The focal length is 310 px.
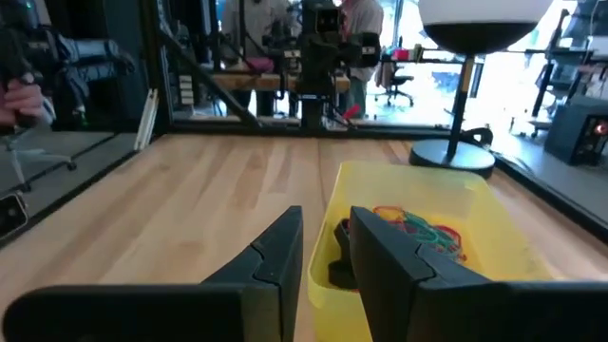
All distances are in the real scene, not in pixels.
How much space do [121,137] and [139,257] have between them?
48.9cm

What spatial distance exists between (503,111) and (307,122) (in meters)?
4.128

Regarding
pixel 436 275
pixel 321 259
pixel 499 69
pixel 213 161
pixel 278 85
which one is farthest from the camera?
pixel 499 69

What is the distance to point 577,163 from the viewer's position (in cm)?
287.8

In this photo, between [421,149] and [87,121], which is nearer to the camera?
[421,149]

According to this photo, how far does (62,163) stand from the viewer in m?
2.455

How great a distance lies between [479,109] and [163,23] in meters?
4.246

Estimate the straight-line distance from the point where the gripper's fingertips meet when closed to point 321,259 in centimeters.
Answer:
20.4

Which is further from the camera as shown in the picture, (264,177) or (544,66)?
(544,66)

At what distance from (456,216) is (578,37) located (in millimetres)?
4390

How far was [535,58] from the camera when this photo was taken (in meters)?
3.626

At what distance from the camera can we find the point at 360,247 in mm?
93

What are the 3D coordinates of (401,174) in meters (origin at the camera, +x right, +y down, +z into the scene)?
(0.138, 0.007, 0.430)

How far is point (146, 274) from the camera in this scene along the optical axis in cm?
32.1

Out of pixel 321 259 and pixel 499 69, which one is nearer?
pixel 321 259

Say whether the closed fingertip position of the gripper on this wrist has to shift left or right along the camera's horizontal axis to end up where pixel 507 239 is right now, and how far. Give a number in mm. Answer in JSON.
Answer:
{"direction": "right", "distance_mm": 196}

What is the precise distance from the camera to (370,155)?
65.2 cm

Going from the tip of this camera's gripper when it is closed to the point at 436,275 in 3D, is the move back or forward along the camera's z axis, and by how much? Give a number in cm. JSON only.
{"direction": "back", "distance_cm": 4.7}

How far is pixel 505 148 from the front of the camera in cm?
322.1

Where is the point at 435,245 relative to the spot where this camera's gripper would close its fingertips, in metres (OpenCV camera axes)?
(0.124, 0.059, 0.202)

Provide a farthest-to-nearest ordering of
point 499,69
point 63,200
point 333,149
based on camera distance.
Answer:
point 499,69
point 333,149
point 63,200

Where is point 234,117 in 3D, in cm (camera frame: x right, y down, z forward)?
(-18.2, -13.9, 83.5)

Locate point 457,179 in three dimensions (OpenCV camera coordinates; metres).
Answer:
(0.209, 0.014, 0.415)

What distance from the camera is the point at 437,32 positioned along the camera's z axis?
505mm

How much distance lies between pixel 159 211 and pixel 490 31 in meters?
0.548

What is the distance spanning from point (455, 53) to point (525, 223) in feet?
0.949

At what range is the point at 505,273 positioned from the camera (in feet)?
0.994
